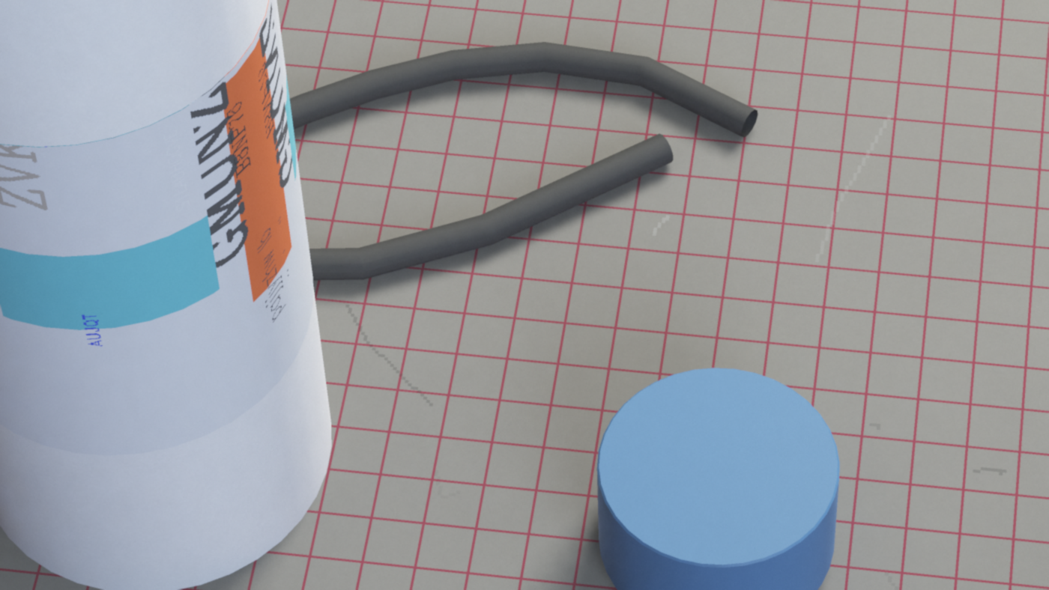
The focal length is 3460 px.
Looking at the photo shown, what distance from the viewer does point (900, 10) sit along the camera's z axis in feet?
2.114

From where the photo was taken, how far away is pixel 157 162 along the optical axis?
19.22 inches

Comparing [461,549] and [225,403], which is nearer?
[225,403]

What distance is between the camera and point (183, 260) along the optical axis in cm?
50.7

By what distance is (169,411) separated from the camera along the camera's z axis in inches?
20.97

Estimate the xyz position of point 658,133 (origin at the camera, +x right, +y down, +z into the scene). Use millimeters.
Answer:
(24, -29, 622)

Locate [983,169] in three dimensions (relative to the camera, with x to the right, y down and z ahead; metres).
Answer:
(0.082, -0.023, 0.621)

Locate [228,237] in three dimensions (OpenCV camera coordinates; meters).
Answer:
(-0.044, -0.008, 0.511)

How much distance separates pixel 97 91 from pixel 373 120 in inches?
6.40

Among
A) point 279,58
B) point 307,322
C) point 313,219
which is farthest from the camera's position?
point 313,219

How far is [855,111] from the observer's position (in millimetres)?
630

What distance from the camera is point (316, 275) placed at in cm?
60.7

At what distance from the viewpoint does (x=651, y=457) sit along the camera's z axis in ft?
1.833

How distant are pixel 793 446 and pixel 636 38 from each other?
0.112 metres

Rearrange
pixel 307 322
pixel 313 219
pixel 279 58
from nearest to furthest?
pixel 279 58, pixel 307 322, pixel 313 219

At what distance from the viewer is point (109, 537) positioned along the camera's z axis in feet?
1.832

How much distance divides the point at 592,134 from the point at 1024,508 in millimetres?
110

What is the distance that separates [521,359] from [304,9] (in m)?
0.092

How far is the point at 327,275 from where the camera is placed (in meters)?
0.607

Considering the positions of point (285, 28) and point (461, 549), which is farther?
point (285, 28)

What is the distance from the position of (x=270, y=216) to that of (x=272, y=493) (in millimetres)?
64

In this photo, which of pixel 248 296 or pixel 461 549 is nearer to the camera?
pixel 248 296

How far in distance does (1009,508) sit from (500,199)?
0.109m
